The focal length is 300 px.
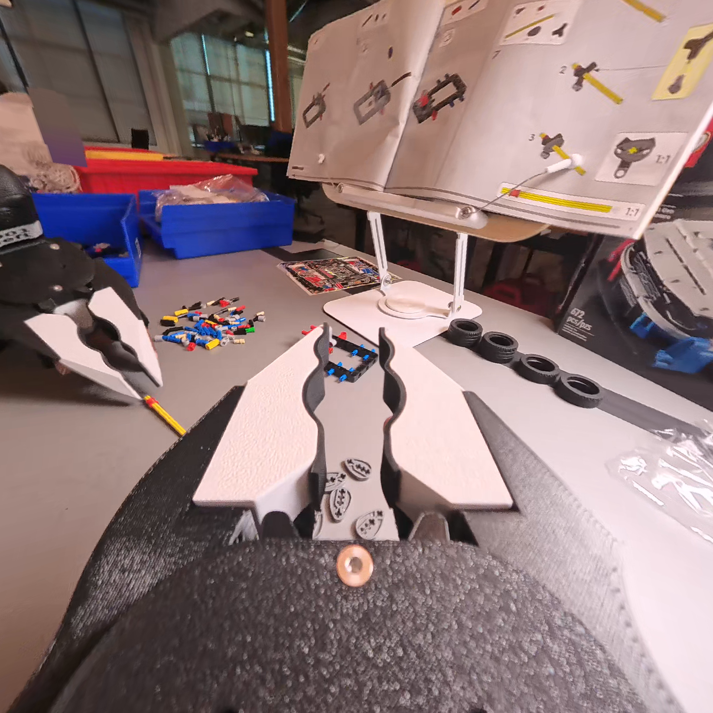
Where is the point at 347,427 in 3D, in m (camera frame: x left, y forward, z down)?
(0.009, 0.270, 0.064)

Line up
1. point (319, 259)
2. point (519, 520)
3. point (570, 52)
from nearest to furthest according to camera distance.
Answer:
point (519, 520), point (570, 52), point (319, 259)

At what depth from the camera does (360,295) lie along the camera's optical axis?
50.9cm

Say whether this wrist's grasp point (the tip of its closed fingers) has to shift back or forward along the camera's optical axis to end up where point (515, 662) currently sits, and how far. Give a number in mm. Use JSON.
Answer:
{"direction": "back", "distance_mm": 113}

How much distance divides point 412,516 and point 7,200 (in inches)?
12.19

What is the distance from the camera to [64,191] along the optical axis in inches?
24.21

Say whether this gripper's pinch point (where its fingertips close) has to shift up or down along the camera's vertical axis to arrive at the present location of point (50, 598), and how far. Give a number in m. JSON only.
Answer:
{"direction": "down", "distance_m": 0.143}

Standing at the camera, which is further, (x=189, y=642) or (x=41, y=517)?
(x=41, y=517)

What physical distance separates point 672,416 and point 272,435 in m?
0.42

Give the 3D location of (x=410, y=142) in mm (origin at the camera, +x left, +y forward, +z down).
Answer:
(-62, 341, -244)

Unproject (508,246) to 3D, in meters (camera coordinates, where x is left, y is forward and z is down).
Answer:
(-0.939, 1.842, -0.676)

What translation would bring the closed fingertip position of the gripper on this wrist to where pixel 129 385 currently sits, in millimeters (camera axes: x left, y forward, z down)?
(200, 110, 40)

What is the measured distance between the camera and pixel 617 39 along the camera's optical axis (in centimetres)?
23.1

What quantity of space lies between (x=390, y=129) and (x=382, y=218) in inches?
81.42

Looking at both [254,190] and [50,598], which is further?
[254,190]

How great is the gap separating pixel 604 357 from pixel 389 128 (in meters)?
0.40

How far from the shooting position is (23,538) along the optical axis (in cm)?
18.1

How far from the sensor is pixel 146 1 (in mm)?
4615

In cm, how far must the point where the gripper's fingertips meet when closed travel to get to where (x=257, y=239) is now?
63.8

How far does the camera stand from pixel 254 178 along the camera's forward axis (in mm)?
3612

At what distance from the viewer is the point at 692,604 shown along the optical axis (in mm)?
174

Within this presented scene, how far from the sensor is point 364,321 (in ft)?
1.42

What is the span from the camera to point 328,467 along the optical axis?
23.4 cm

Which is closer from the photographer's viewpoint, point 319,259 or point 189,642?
point 189,642

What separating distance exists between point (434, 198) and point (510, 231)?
0.09m

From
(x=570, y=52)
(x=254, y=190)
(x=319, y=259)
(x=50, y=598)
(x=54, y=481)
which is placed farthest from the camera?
(x=254, y=190)

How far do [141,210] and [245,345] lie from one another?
563 millimetres
